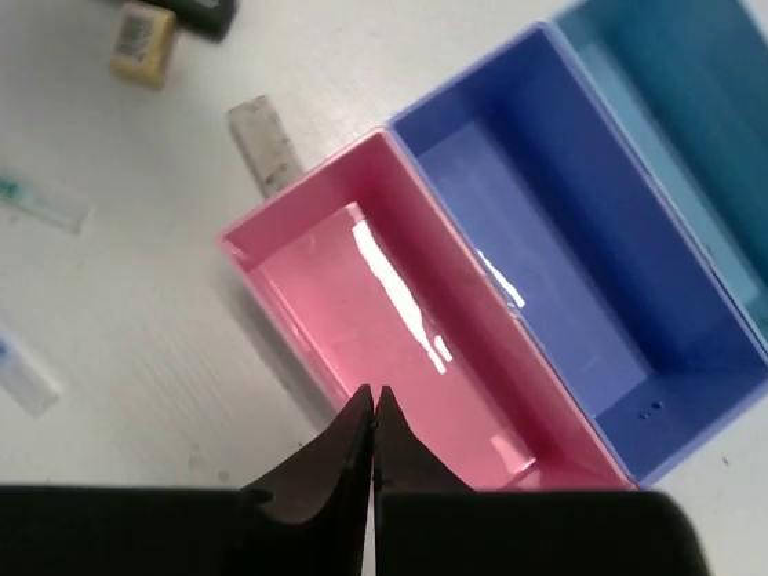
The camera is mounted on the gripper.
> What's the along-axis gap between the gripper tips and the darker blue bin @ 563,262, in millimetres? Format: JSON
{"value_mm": 120}
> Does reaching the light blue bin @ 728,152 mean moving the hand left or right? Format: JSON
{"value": "right"}
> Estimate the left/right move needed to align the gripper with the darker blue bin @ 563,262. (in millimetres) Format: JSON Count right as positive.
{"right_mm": 89}
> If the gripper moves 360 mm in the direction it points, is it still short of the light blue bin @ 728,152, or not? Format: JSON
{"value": false}
